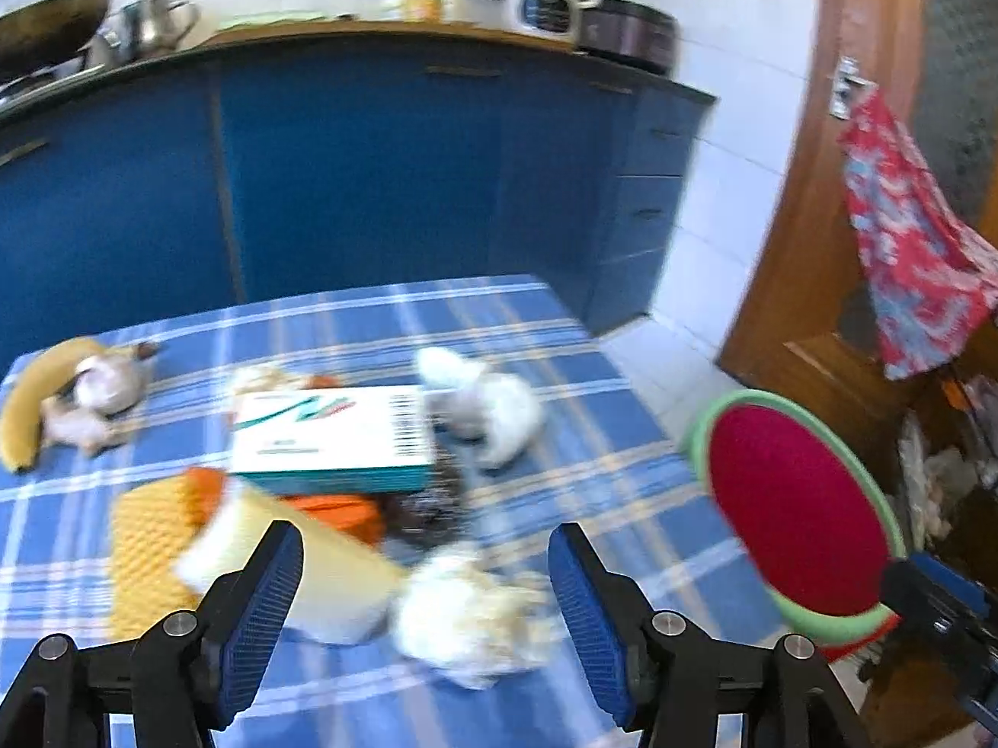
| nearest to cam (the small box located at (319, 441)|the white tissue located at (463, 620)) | white tissue |
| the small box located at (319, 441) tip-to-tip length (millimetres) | 92 |
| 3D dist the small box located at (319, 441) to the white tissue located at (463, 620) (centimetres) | 9.8 |
